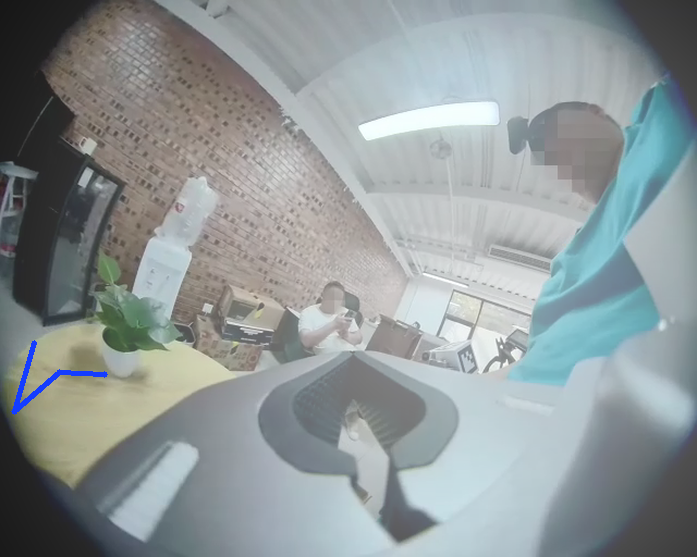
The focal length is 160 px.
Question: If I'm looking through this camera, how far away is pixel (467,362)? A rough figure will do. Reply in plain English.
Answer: The camera depth at pixel (467,362) is 250 mm.

